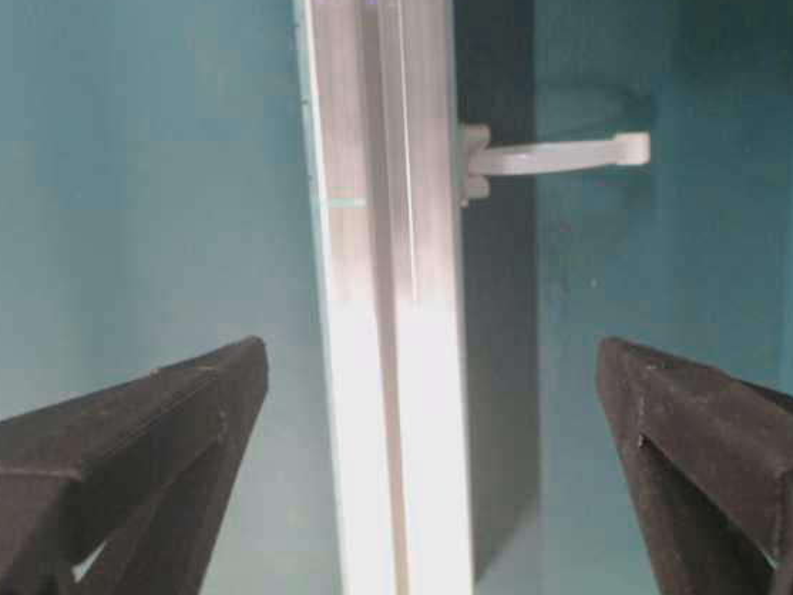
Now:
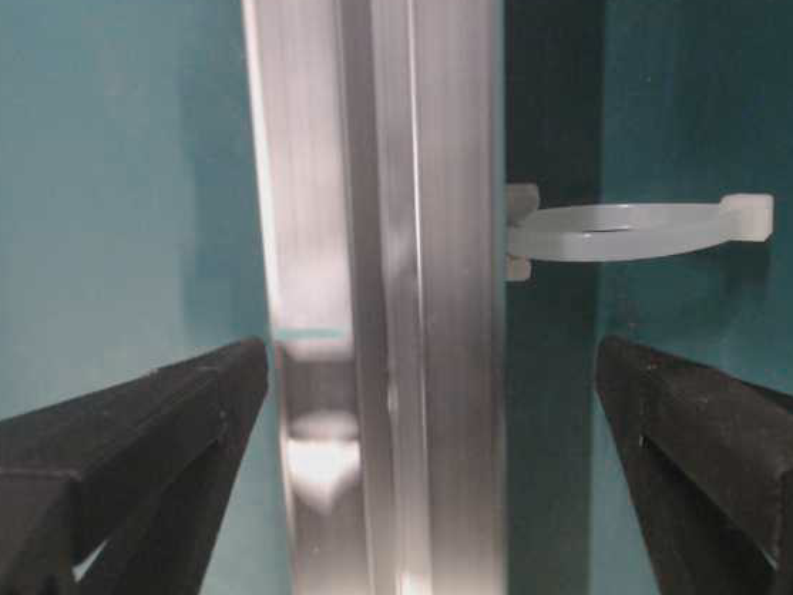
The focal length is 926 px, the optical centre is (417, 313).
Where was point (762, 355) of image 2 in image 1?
[654, 251]
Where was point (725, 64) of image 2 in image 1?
[615, 44]
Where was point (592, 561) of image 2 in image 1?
[540, 410]
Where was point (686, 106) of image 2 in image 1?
[590, 73]
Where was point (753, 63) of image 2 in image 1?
[634, 43]
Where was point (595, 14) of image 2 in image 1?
[525, 12]
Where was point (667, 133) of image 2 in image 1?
[577, 93]
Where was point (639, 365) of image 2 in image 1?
on the gripper
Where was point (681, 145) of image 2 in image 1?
[588, 101]
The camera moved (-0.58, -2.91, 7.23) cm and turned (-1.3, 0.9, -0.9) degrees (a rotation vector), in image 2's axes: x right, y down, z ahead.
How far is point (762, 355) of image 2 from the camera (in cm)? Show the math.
Match in image 1: (654, 251)
Lens distortion: small
Without the rotation = (654, 251) rotated by (1.3, -0.9, 0.9) degrees = (640, 234)
Disparity in x = 640 − 762 = -122 px
Pixels from centre = 640 − 417 = 223 px
Depth = (focal length × move right − pixels from centre × move ahead) / disparity = (926 × (-0.58) − 223 × 7.23) / (-122) = (-537.08 − 1612.29) / (-122) = -2149.37 / (-122) = 17.6 cm
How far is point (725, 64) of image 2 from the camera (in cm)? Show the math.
Match in image 1: (615, 44)
Lens distortion: small
Without the rotation = (615, 44) rotated by (1.3, -0.9, 0.9) degrees = (606, 25)
Disparity in x = 606 − 725 = -119 px
Pixels from centre = 606 − 417 = 189 px
Depth = (focal length × move right − pixels from centre × move ahead) / disparity = (926 × (-0.58) − 189 × 7.23) / (-119) = (-537.08 − 1366.47) / (-119) = -1903.55 / (-119) = 16.0 cm
